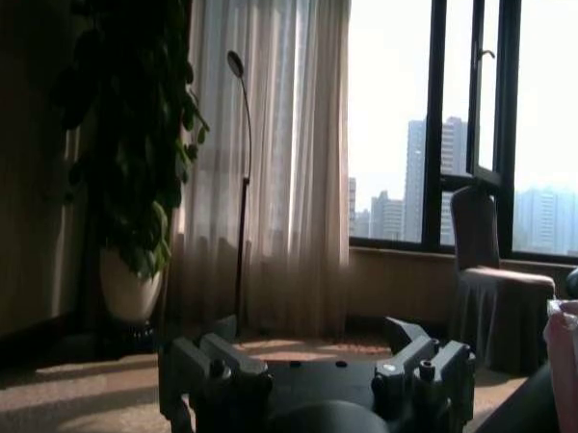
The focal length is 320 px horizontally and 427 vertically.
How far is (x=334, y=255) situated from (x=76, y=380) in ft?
5.152

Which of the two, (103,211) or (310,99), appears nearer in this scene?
(103,211)

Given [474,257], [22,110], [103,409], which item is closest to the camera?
[103,409]

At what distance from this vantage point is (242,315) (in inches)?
85.74

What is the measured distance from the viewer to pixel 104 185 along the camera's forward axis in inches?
58.64

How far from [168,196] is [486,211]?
7.302 ft

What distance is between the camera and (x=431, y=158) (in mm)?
2538

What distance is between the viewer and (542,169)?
8.235 ft

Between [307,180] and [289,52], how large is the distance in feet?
2.439

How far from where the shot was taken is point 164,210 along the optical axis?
64.97 inches

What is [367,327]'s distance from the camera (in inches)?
91.65

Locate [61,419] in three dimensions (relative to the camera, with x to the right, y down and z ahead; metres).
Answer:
(-0.776, 0.518, 1.062)

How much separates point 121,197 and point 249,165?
97.0 centimetres

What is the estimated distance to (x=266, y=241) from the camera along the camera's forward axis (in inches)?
90.29

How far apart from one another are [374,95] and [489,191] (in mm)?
1114

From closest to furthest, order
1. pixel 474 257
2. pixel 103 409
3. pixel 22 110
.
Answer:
1. pixel 103 409
2. pixel 22 110
3. pixel 474 257

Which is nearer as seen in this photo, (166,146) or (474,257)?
(166,146)

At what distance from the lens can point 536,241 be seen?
2.495 meters

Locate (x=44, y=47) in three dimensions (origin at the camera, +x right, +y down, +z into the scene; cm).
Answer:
(-122.8, -63.7, 159.1)

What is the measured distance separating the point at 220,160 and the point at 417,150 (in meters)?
1.582

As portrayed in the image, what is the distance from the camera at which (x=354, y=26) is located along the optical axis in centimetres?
255.1

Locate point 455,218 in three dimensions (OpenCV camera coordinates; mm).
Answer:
(1236, 13, 2299)

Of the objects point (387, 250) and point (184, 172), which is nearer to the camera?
point (184, 172)
